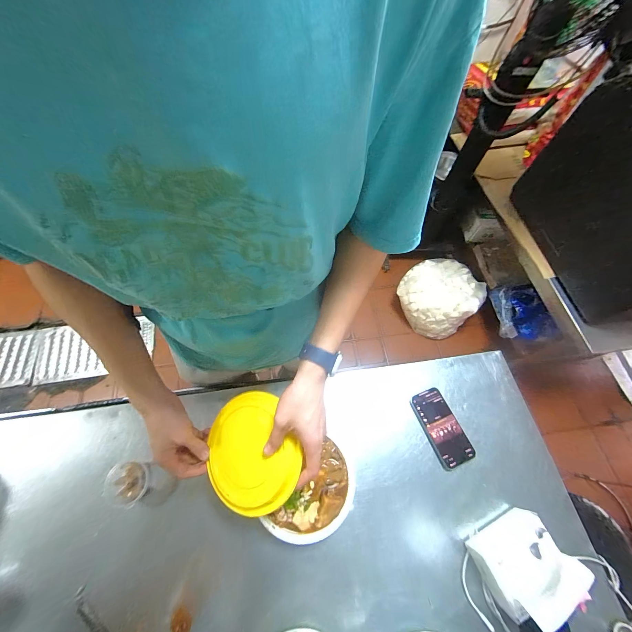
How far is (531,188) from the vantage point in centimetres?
111.2

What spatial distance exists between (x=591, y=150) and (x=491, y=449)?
1080mm

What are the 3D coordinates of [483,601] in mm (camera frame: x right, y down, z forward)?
(270, 462, 439)

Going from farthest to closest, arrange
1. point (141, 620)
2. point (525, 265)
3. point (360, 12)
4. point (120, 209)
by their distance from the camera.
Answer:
point (525, 265) > point (141, 620) > point (120, 209) > point (360, 12)

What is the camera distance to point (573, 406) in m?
1.43

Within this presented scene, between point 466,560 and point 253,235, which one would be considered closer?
point 253,235

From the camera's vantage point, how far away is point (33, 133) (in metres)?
0.15

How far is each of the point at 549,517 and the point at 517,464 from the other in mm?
86

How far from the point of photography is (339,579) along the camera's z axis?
1.458ft

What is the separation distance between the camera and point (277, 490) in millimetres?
370

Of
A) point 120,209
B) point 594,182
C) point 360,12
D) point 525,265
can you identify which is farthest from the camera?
point 525,265

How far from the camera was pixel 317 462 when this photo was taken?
1.184 ft

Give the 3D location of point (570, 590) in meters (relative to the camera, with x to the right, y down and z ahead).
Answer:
(0.351, 0.379, 0.375)

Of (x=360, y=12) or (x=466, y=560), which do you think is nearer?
(x=360, y=12)

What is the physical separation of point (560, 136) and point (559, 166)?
114 millimetres

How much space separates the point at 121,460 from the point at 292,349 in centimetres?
37.8

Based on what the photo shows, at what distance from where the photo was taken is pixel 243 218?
210mm

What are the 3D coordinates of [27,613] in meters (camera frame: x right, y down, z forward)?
(-0.441, 0.455, 0.414)

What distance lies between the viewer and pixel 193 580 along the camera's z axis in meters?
0.49

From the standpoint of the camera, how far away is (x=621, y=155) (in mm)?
850

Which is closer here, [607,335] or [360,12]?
[360,12]

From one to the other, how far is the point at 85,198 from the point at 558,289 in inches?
54.67

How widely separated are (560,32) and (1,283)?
2.57 metres
